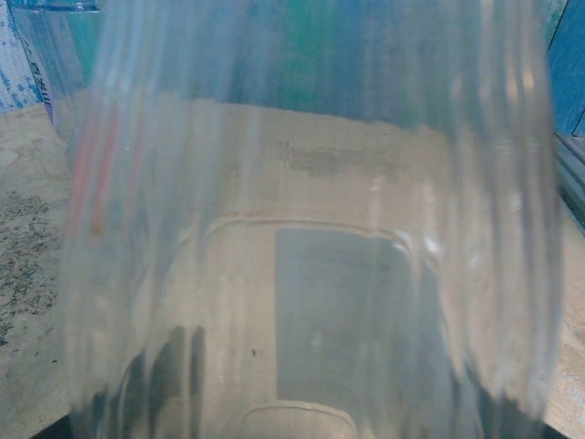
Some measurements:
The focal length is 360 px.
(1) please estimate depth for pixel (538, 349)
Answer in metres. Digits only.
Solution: 0.209
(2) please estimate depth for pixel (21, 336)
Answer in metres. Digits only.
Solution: 0.198
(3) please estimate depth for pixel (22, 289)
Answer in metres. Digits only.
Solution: 0.226
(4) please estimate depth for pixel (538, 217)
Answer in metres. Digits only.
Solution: 0.319
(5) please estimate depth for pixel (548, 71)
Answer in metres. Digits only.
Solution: 0.518
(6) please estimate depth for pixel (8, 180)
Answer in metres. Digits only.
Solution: 0.340
